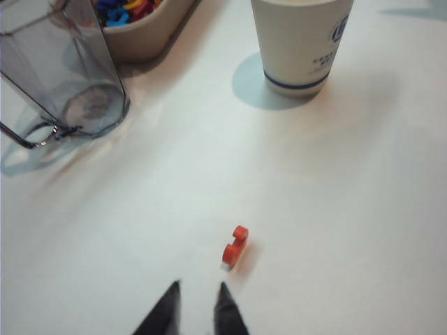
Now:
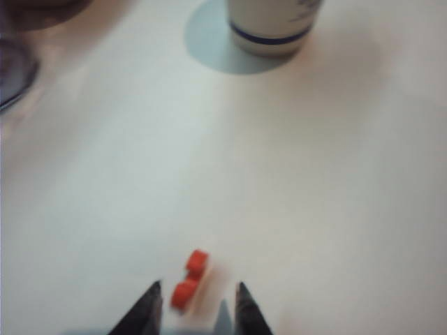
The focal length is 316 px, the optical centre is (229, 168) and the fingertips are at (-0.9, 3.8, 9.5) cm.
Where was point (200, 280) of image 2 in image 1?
[243, 247]
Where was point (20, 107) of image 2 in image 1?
[118, 130]
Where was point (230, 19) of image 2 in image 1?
[264, 70]
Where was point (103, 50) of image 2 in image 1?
[173, 92]
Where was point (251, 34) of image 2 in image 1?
[280, 82]
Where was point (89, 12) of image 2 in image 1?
[164, 66]
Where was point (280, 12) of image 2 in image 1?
[301, 67]
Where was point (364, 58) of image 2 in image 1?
[370, 99]
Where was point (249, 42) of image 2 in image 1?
[279, 87]
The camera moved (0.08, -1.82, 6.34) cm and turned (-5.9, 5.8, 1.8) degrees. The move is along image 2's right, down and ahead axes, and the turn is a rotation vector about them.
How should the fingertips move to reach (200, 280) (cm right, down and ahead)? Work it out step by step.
Same point in image 1: (243, 247)
Lens distortion: small
Corrected for the turn = (243, 247) rotated by (5.9, -5.8, -1.8) degrees = (213, 213)
Shift in y = 213 - 280 = -67 px
Pixels from centre = 213 - 168 = 45 px
Depth = (focal length · move down - pixels from centre · move ahead) / shift = (316 · (-1.82) - 45 · 6.34) / (-67) = (-575.12 - 285.3) / (-67) = -860.42 / (-67) = 12.8 cm
Right of the camera = (x - centre x) · depth / focal length = (200 - 229) · 12.8 / 316 = -1.2 cm
Down from the camera = (y - centre y) · depth / focal length = (280 - 168) · 12.8 / 316 = 4.5 cm
Offset = (right, down, depth) - fingertips = (-1.2, 4.5, 12.8) - (-0.9, 3.8, 9.5) = (-0.3, 0.7, 3.3) cm
Is that point where the fingertips would close? no
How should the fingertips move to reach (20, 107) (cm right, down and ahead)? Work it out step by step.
Same point in image 1: (118, 130)
Lens distortion: small
Corrected for the turn = (118, 130) rotated by (5.9, -5.8, -1.8) degrees = (76, 98)
Shift in x = 76 - 20 = 56 px
Pixels from centre = 76 - 229 = -153 px
Depth = (focal length · move right - pixels from centre · move ahead) / shift = (316 · 0.08 - (-153) · 6.34) / 56 = (25.28 - (-970.02)) / 56 = 995.3 / 56 = 17.8 cm
Right of the camera = (x - centre x) · depth / focal length = (20 - 229) · 17.8 / 316 = -11.8 cm
Down from the camera = (y - centre y) · depth / focal length = (107 - 168) · 17.8 / 316 = -3.4 cm
Offset = (right, down, depth) - fingertips = (-11.8, -3.4, 17.8) - (-0.9, 3.8, 9.5) = (-10.9, -7.2, 8.3) cm
Is that point where the fingertips would close? no
